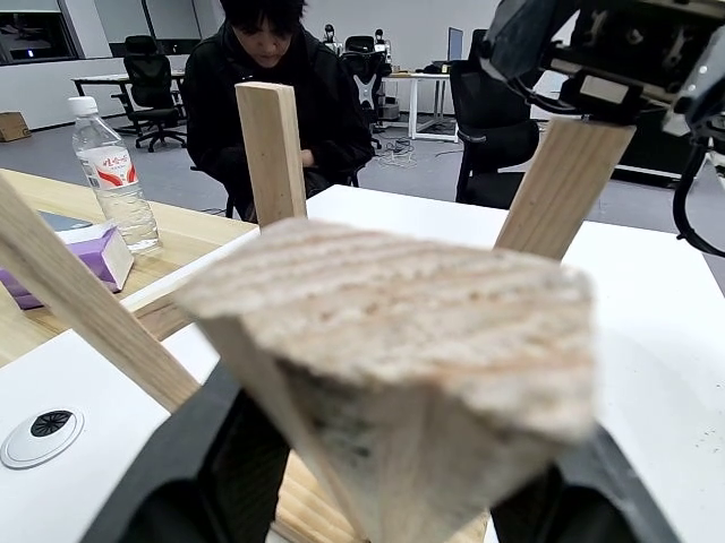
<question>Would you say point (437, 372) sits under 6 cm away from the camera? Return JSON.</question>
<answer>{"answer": true}</answer>
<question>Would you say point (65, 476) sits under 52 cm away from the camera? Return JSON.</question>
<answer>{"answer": true}</answer>
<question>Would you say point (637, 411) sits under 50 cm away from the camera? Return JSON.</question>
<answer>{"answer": true}</answer>
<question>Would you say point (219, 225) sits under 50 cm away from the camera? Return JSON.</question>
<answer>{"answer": false}</answer>
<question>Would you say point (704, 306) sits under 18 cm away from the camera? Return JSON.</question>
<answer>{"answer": false}</answer>
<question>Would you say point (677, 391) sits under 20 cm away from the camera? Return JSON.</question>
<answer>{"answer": false}</answer>
